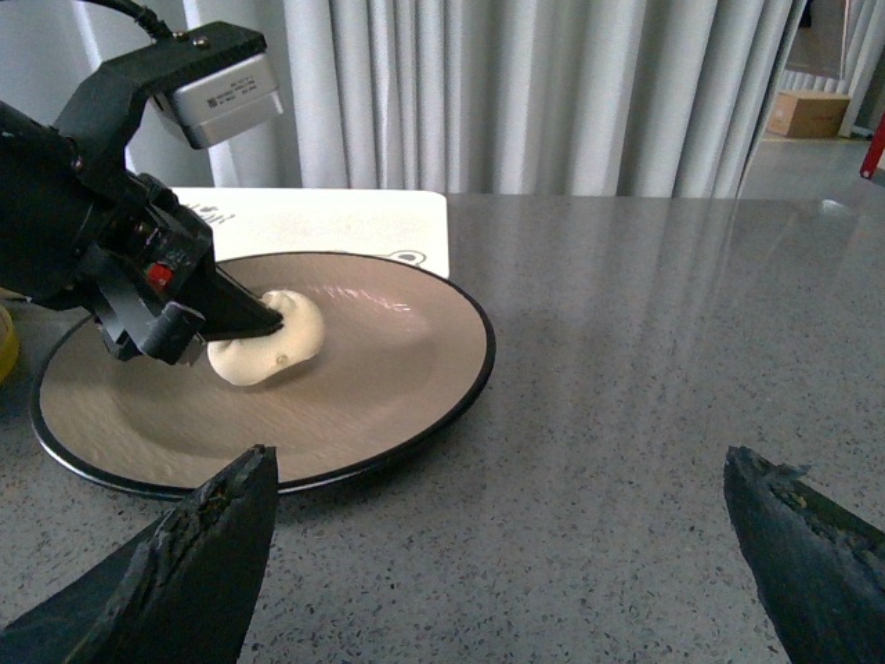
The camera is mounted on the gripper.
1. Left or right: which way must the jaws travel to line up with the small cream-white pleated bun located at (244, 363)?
left
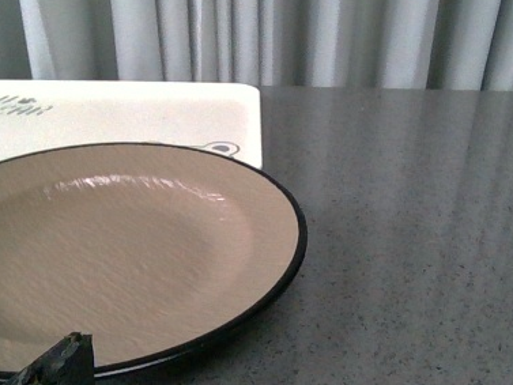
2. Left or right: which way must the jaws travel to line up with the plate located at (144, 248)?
left
